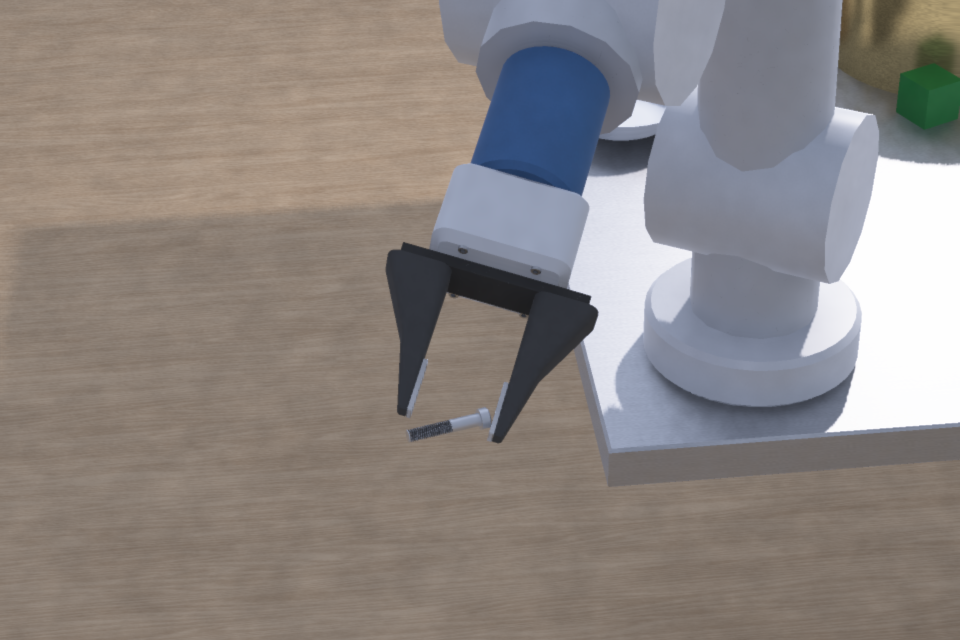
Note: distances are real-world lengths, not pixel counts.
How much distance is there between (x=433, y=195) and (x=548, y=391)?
1.668ft

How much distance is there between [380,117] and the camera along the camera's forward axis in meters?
3.068

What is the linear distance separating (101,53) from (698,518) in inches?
58.81

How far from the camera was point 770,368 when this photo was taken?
1224 millimetres

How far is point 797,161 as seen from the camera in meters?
1.168

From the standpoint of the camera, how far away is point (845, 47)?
1.610 meters

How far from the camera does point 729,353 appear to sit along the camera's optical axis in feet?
4.046

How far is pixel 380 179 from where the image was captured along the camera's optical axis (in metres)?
2.909

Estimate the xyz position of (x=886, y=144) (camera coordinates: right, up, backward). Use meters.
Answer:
(0.313, 0.135, -1.521)

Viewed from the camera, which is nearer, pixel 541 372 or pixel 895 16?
pixel 541 372

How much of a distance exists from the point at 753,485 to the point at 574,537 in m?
0.230

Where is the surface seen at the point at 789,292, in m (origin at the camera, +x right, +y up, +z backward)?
(0.193, 0.017, -1.230)

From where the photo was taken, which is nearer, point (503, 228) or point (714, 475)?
point (503, 228)

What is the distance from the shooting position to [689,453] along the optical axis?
121.8 cm

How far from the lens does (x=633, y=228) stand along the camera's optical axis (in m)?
1.425

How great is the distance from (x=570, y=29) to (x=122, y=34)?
2.496 meters

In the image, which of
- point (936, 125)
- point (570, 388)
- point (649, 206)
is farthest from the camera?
point (570, 388)
